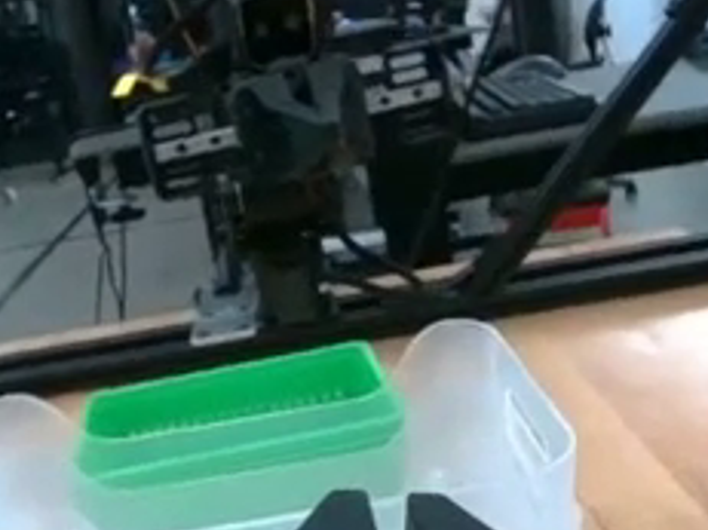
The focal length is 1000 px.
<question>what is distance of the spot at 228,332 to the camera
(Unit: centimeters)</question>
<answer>Its depth is about 78 centimeters.</answer>
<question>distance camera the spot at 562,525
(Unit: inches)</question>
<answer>I'd say 11 inches.</answer>
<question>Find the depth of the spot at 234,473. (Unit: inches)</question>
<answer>Roughly 17 inches from the viewpoint.</answer>
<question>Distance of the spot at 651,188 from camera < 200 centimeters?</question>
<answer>Yes.</answer>
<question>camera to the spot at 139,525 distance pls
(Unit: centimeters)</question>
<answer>Depth: 42 centimeters.</answer>
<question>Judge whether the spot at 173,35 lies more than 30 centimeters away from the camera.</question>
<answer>Yes.</answer>
